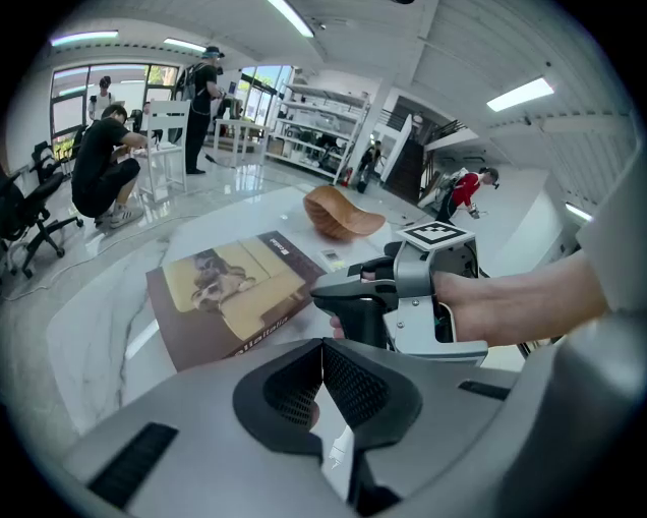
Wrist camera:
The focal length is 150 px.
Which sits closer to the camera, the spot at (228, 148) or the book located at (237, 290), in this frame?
The book located at (237, 290)
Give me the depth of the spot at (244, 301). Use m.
Around 0.174 meters
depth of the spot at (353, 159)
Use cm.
Around 323.1 centimeters
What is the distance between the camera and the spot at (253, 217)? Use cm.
Around 37.6 centimeters
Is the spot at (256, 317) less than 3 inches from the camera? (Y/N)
N
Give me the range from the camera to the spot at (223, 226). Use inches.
Around 12.3 inches
